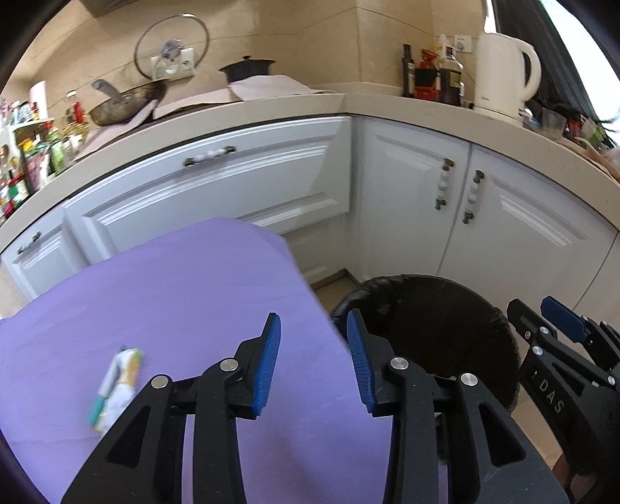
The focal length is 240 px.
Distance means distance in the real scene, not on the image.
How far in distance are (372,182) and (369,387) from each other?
0.657 metres

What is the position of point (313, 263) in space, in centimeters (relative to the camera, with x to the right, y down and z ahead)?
(0.2, 1.3, 89.1)

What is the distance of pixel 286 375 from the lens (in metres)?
0.159

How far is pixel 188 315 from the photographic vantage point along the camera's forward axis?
0.669 feet

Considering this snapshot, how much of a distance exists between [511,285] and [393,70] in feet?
2.617

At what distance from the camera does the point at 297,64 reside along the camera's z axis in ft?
2.761

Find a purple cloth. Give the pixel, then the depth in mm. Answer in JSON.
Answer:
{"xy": [174, 295], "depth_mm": 225}

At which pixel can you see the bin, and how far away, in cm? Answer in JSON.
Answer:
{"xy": [437, 309], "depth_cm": 33.3}

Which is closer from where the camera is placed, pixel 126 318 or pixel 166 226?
pixel 126 318

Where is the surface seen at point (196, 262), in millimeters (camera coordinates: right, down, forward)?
(-142, 3, 265)

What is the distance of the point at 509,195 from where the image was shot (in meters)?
0.316

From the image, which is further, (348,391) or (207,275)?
(207,275)

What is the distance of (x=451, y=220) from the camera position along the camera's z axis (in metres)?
0.465

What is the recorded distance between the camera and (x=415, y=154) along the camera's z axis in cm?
47.8

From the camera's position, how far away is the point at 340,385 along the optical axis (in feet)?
0.490

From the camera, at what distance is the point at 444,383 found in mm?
69

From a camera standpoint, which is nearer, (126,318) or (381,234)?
(126,318)

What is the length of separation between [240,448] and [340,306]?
0.219m

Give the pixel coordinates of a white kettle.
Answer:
(503, 74)

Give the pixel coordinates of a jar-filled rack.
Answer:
(23,163)

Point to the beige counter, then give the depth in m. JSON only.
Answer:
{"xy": [388, 107], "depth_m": 0.455}
